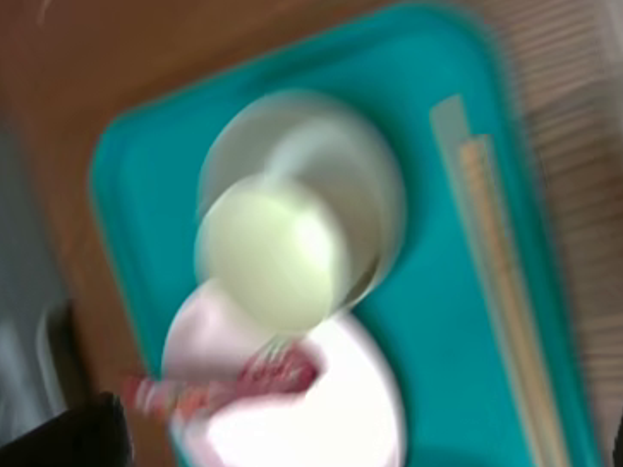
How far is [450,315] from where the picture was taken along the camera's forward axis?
0.32 meters

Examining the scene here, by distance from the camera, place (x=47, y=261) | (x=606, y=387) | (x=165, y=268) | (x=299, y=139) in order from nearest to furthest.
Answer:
(x=606, y=387) < (x=299, y=139) < (x=165, y=268) < (x=47, y=261)

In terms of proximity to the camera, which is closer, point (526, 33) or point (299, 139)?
point (526, 33)

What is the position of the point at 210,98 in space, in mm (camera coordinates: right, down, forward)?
(-66, -89, 376)

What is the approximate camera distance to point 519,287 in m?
0.30

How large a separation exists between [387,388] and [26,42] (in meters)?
0.39

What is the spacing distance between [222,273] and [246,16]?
17.2 cm

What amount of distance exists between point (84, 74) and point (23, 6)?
0.267 ft

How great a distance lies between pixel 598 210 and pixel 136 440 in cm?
41.3

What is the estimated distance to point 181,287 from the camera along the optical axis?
427 mm

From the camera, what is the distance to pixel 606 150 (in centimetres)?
26.5

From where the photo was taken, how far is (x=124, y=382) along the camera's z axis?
481 mm

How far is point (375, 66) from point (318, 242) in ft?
0.40

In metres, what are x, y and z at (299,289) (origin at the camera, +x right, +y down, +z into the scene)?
(-0.005, 0.026, 0.265)

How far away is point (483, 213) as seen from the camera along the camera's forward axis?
29.7 cm

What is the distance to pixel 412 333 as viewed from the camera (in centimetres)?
33.9

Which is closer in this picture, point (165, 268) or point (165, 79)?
point (165, 79)

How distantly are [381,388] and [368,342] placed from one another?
0.03m

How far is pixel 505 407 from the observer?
12.52 inches

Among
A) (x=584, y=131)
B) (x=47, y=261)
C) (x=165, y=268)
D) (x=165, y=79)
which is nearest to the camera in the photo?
(x=584, y=131)

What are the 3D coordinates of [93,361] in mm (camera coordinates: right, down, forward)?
(-185, 109, 499)

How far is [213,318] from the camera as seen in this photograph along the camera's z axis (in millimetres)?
401

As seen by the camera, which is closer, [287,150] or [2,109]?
[287,150]
